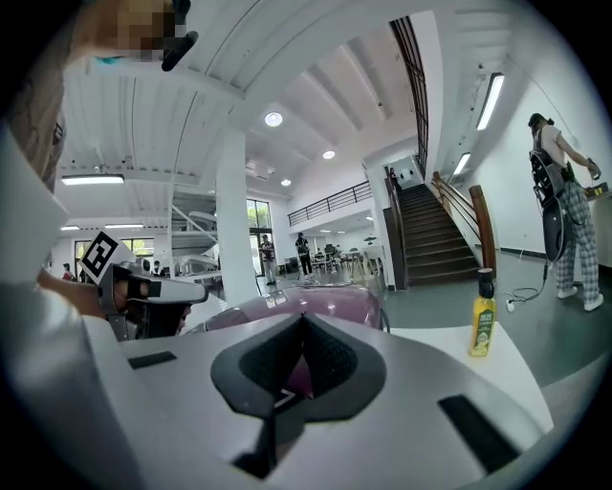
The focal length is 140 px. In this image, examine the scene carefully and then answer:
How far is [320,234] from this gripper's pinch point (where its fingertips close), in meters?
8.569

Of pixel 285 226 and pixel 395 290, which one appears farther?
pixel 285 226

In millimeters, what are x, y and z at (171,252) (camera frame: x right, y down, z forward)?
(-1157, 77, 988)

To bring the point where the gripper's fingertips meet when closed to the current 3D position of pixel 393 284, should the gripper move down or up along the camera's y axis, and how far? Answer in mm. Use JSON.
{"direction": "down", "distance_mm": 607}

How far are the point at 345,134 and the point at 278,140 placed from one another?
3.247m

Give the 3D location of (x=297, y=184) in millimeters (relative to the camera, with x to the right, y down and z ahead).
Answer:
(-448, -3518, 8255)

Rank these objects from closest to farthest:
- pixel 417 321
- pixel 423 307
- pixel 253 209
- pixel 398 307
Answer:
pixel 417 321
pixel 423 307
pixel 398 307
pixel 253 209

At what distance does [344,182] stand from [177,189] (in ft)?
22.637

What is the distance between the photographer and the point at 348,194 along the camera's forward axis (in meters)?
6.566

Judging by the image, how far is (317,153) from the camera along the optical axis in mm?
7095

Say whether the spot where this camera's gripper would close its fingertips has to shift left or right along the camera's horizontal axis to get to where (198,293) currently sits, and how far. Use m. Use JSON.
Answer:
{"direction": "left", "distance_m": 0.133}

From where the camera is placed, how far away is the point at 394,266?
2.035 m

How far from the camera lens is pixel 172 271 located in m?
0.963

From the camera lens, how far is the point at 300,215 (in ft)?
26.997

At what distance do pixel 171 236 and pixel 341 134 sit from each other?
772.8 cm

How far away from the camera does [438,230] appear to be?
7.905ft

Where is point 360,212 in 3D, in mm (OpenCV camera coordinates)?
(2563, -1399, 6356)

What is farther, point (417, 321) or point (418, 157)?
point (418, 157)

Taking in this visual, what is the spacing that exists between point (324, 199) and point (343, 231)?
2194 millimetres

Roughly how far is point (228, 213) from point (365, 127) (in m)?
7.712

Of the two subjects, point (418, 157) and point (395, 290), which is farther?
point (418, 157)

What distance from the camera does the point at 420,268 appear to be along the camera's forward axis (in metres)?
2.079

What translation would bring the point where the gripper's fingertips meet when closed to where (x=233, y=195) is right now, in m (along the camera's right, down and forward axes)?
(-0.699, -0.522, 1.199)

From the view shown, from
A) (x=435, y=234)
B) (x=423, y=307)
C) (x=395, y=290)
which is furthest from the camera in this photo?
(x=435, y=234)

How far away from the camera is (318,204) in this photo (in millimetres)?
7579

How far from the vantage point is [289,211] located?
28.460 ft

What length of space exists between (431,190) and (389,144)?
9.594ft
